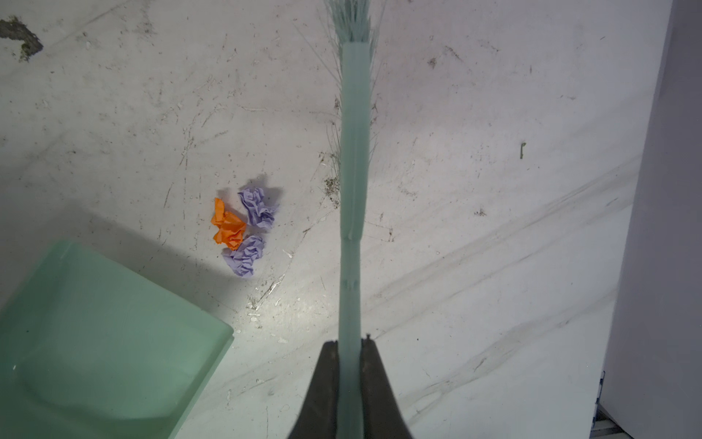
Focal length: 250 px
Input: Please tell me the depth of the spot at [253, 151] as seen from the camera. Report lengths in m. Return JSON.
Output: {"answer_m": 0.216}
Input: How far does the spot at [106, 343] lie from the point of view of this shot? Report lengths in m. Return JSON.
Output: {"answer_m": 0.193}
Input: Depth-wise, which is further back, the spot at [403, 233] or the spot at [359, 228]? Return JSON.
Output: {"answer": "spot at [403, 233]"}
